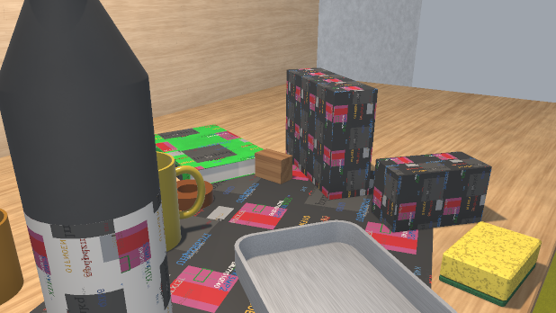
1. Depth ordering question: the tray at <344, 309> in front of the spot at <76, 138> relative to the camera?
no
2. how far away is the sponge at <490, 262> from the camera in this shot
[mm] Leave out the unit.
445
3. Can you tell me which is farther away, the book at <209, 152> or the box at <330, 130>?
book
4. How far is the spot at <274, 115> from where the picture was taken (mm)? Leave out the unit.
1122
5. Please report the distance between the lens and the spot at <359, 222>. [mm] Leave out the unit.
589
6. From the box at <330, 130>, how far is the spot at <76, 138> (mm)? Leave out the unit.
430
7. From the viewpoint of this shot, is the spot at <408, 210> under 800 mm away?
yes
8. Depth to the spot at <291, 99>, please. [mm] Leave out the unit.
777
